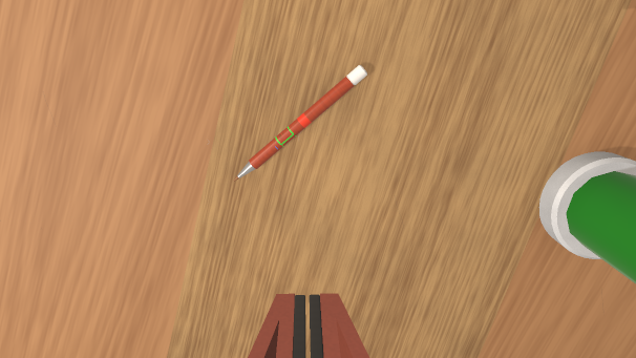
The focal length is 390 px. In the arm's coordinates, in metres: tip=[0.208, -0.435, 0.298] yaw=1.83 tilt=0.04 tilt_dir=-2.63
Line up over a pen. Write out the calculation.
Pen: pixel (304, 120)
Spot straight below the gripper: (307, 119)
Error right in the picture ≈ -0.002 m
Error up in the picture ≈ 0.000 m
Picture right, in the arm's axes = (cos(yaw), sin(yaw)) = (cos(1.83), sin(1.83)) = (-0.256, 0.967)
Picture up, in the arm's axes = (-sin(yaw), cos(yaw)) = (-0.967, -0.256)
Move = error right × picture right + error up × picture up = -0.002 × (-0.256, 0.967) + 0.000 × (-0.967, -0.256) = (0.001, -0.002) m
Target = tip + move = (0.208, -0.435) + (0.001, -0.002) = (0.209, -0.437) m
Distance to move = √(0.001² + (-0.002)²) = 0.002 m
Lined up to begin with (within 0.02 m)? 0.002 < 0.02, so yes
